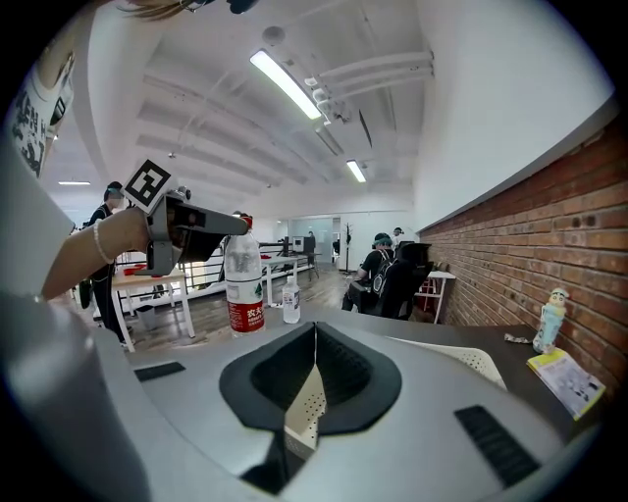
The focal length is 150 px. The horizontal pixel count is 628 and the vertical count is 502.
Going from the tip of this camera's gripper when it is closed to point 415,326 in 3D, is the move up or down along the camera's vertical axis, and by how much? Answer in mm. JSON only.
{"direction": "down", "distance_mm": 273}

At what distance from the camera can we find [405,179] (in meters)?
4.056

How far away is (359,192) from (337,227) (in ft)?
4.817

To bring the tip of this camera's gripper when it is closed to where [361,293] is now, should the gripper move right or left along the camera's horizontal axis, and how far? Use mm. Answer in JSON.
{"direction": "right", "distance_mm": 463}

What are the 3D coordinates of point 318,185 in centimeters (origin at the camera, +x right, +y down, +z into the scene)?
(8.4, -243.3, 536.8)

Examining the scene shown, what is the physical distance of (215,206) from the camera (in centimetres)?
506.6

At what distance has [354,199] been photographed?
4.896m

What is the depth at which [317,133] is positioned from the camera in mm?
2007

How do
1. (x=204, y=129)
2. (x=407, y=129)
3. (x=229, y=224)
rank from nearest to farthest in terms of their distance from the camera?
(x=229, y=224) < (x=407, y=129) < (x=204, y=129)

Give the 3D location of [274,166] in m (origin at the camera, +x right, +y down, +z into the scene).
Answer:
(-1.328, -2.648, 4.236)

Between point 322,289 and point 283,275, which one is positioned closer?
point 322,289

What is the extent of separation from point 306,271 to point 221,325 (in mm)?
3775

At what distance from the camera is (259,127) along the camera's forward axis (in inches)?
98.36

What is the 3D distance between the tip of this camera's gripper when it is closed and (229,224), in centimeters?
17.7

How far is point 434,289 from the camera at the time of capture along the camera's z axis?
141.8 centimetres

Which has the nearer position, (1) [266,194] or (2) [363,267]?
(2) [363,267]

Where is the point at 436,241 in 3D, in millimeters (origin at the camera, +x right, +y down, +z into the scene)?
(2083, -138, 2160)

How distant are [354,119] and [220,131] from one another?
3001mm

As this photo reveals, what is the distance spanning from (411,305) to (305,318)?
1.182 metres

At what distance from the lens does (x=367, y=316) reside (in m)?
0.650

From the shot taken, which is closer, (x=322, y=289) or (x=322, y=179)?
(x=322, y=289)

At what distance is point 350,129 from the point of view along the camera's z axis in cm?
186.9

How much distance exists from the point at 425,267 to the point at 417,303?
181.7 centimetres

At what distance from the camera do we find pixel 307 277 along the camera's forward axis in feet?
14.558

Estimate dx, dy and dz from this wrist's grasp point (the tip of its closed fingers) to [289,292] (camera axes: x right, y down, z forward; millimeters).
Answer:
(-100, 123, 477)

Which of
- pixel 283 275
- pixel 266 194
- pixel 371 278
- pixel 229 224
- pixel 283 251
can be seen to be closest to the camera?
pixel 229 224

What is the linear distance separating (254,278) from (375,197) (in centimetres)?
514.5
